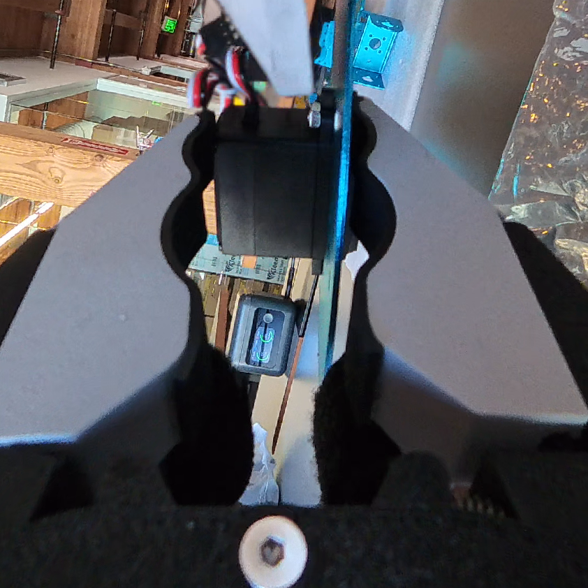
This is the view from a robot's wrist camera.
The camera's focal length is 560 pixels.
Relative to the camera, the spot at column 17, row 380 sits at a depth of 73 millimeters.
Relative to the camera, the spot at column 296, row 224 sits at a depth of 152 millimeters.
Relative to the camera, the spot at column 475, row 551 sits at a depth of 57 millimeters.
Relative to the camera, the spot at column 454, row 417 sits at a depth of 71 millimeters.
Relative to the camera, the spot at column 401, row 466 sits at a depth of 66 millimeters.
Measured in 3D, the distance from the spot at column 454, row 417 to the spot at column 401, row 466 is 10 millimeters.
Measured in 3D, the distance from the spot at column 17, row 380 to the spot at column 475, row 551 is 54 millimeters.
